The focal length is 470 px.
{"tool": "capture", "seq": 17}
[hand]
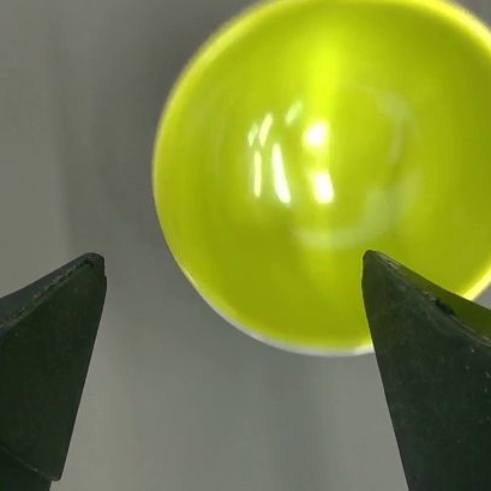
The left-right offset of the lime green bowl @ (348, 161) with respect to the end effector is 44 mm right.
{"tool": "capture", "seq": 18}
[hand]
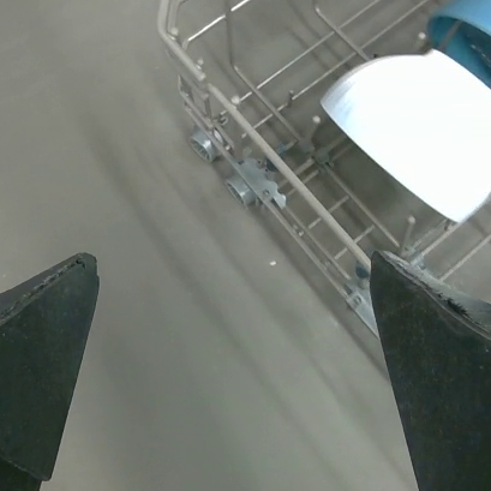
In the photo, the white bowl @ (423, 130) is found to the right of the gripper.
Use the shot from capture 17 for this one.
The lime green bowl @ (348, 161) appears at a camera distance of 177 mm.
